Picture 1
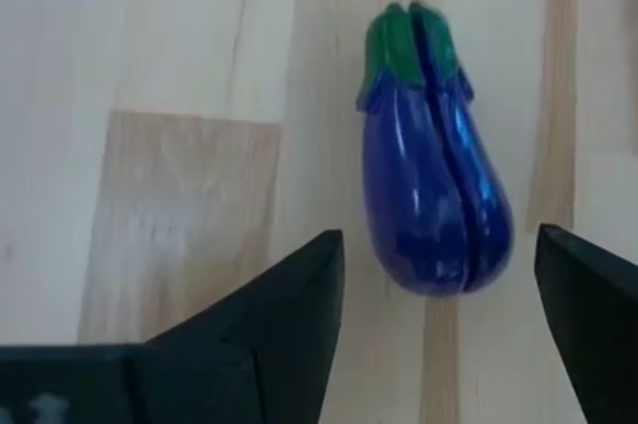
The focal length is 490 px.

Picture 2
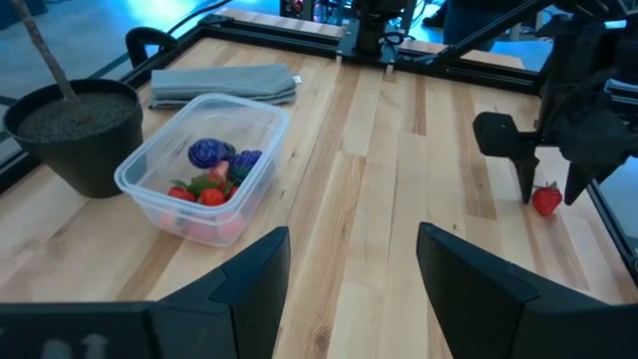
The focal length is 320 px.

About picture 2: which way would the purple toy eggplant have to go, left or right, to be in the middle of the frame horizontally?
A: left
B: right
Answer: B
